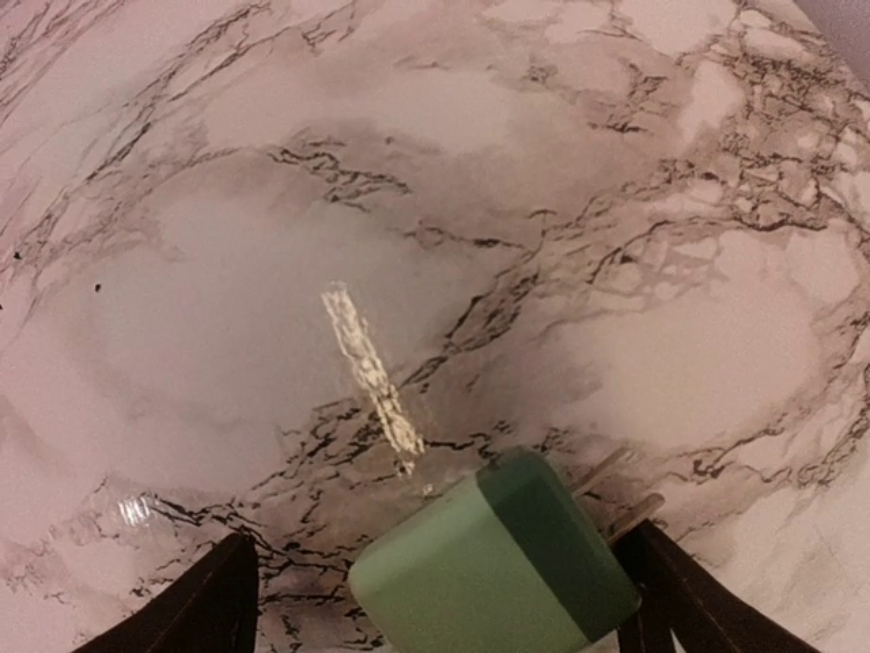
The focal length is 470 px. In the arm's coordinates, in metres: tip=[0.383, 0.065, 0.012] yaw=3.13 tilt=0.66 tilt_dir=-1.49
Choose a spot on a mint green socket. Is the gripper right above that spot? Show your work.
Mint green socket: at (499, 567)
Spot straight below the gripper: (428, 561)
Offset right in the image ≈ 0.014 m
Offset up in the image ≈ 0.003 m
Image right, in the arm's axes = (cos(yaw), sin(yaw)) = (cos(3.13), sin(3.13)) = (-1.000, 0.012)
Image up, in the arm's axes = (-sin(yaw), cos(yaw)) = (-0.012, -1.000)
Move = offset right × image right + offset up × image up = 0.014 × (-1.000, 0.012) + 0.003 × (-0.012, -1.000) = (-0.014, -0.003) m
Target = tip + move = (0.383, 0.065) + (-0.014, -0.003) = (0.369, 0.062) m
Distance to move = √((-0.014)² + (-0.003)²) = 0.014 m
Lined up (within 0.02 m)? 0.014 < 0.02, so yes
